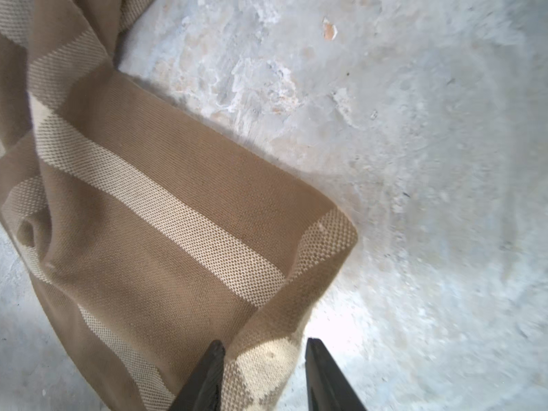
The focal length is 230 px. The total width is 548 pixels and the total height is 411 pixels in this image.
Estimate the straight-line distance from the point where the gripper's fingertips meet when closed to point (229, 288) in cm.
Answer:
7.7

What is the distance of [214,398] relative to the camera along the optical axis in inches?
3.02

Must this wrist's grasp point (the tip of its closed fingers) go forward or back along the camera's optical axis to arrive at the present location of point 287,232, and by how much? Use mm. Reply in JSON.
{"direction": "forward", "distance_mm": 56}

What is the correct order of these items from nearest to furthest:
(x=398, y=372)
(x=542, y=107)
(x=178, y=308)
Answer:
(x=542, y=107) → (x=398, y=372) → (x=178, y=308)

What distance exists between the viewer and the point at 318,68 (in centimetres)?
14.8

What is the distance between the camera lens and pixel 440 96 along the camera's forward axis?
130 mm

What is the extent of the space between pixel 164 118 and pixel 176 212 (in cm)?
6.7

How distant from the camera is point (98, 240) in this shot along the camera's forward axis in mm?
192

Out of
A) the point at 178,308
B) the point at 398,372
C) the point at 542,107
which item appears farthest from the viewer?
the point at 178,308

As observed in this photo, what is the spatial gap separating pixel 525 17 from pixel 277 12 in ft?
0.42

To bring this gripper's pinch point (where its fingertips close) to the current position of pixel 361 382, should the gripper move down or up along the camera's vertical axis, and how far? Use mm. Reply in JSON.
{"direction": "down", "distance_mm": 59}

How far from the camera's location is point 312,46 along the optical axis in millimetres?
147

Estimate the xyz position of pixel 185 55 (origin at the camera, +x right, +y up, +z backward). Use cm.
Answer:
(-6.7, 10.5, -17.4)

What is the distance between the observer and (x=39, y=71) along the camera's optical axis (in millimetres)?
153

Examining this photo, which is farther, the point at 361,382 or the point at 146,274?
the point at 146,274

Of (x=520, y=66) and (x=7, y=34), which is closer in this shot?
(x=520, y=66)

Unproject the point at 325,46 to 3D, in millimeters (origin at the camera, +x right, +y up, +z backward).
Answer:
(32, 91, -145)

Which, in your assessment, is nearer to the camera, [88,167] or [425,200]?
[425,200]

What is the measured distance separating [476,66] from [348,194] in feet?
0.29

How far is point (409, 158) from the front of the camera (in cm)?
13.7

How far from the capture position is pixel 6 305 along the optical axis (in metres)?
0.27

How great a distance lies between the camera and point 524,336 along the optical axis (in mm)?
128

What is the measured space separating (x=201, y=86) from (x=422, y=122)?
0.487ft

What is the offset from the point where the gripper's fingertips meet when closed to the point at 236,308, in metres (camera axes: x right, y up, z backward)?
(-0.026, -0.016, -0.069)

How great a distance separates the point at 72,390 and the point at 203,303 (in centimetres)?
22.2

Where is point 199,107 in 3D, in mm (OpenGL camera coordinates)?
(-57, 69, -174)

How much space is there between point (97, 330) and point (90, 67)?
0.22 m
